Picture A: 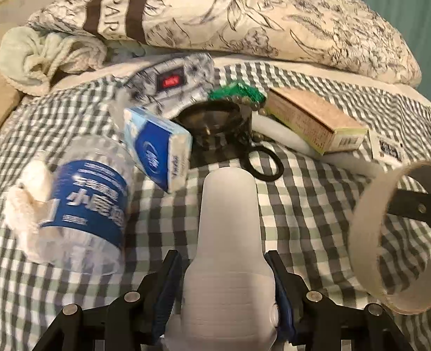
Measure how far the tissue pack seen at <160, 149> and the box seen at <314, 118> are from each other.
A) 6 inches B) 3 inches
A)

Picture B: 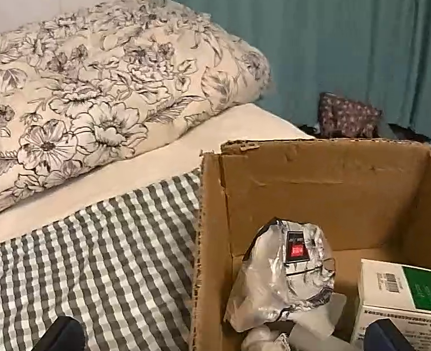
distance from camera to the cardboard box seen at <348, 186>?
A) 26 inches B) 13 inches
B)

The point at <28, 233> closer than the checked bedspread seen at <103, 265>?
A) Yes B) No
B)

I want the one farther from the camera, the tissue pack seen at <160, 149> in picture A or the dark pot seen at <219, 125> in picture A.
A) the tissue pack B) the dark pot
B)

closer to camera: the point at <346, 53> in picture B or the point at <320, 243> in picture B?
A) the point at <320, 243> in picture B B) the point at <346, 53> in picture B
A)

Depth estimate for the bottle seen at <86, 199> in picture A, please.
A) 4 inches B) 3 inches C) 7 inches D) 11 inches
A)

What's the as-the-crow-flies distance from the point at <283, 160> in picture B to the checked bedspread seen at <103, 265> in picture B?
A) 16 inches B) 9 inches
B)

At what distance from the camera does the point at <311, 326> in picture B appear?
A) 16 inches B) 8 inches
B)

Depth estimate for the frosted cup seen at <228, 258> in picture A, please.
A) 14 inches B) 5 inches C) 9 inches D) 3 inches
D)

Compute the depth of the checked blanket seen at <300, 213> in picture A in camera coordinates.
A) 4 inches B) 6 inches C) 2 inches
B)

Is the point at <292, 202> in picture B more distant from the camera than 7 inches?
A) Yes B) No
A)

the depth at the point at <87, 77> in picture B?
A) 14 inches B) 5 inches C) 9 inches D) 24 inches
D)

